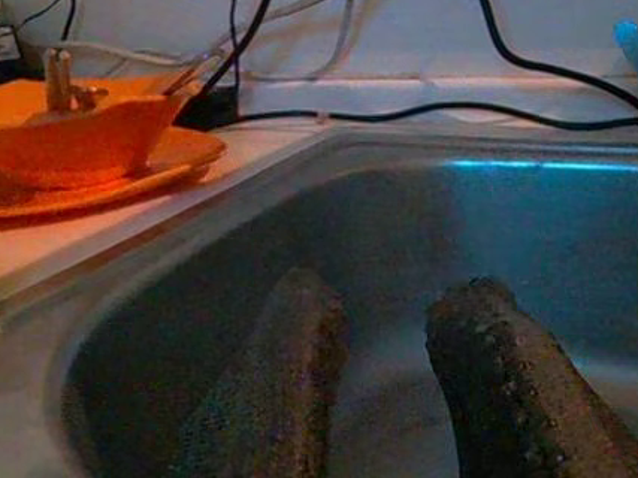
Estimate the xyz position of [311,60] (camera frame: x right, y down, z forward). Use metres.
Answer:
(-0.006, -0.162, 0.550)

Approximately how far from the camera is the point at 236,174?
0.426 meters

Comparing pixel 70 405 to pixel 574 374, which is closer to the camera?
pixel 574 374

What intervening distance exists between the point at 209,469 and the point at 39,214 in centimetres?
35.1

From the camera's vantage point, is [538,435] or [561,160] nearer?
[538,435]

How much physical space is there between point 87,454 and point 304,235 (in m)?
0.221

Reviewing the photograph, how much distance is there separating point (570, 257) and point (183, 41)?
41.6cm

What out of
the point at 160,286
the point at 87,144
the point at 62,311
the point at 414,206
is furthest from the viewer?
the point at 414,206

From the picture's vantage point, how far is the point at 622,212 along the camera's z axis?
378mm

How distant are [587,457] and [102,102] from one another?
0.362 m

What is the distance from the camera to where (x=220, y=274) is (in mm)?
326

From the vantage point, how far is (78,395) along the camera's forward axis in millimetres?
217

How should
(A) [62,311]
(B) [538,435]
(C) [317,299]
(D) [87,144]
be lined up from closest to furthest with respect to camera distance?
(B) [538,435] < (C) [317,299] < (A) [62,311] < (D) [87,144]

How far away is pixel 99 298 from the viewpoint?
0.264m

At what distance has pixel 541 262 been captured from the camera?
0.409 metres

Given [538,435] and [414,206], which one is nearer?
[538,435]

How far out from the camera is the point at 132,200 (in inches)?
15.13

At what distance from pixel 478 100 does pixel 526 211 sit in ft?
0.396

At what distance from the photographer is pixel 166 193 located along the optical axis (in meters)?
0.394

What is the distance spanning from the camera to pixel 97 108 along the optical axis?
364mm

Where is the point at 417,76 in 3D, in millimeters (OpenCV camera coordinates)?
(84, -138, 511)

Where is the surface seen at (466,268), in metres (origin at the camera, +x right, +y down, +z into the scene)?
(0.108, 0.021, 0.432)

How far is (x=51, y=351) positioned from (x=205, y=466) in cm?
18.5
